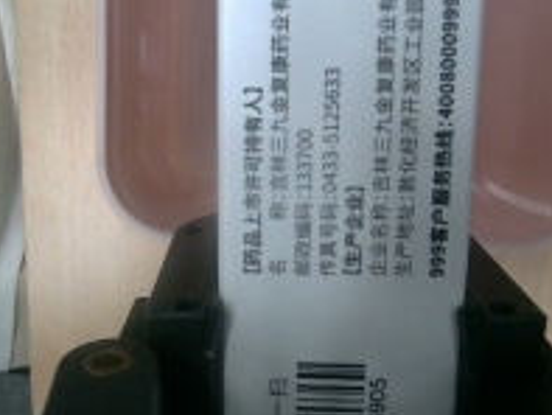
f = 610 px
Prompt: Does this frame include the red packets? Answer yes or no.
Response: No

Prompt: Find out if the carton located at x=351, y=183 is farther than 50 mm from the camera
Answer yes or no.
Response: Yes

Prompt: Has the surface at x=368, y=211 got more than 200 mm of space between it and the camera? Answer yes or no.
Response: No

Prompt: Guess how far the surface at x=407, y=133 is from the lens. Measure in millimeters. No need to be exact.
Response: Roughly 73 mm

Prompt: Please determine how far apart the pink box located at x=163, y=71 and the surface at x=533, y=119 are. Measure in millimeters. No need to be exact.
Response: Roughly 187 mm

